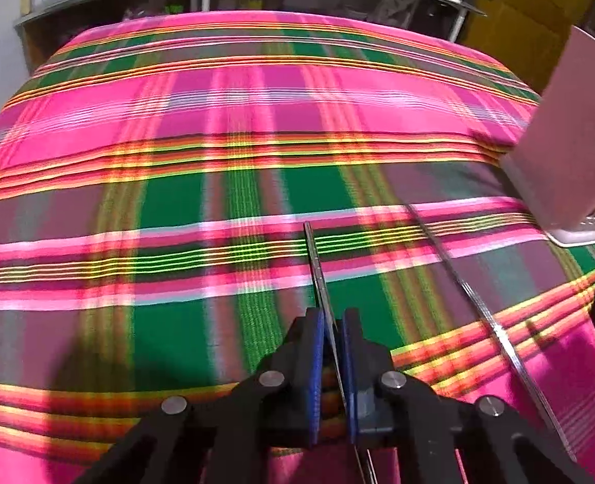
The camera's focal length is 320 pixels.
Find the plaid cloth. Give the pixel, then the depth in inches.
x=143, y=298, 5 in
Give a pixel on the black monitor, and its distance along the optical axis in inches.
I can't see the black monitor here.
